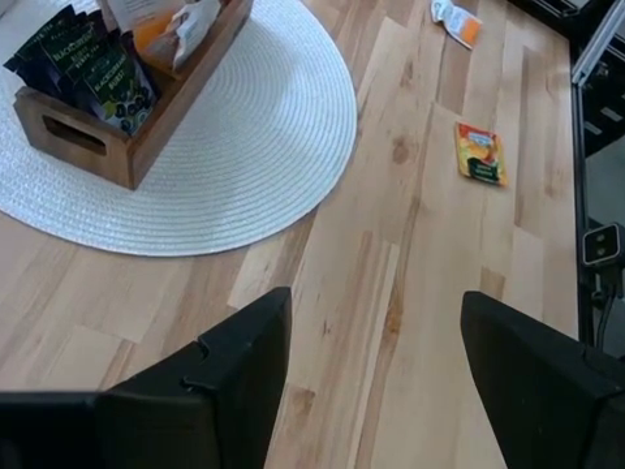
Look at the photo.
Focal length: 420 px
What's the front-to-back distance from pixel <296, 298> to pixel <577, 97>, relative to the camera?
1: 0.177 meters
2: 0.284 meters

2

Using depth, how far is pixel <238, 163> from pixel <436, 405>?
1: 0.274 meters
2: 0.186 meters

1

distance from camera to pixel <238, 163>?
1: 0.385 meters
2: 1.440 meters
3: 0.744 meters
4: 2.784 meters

1

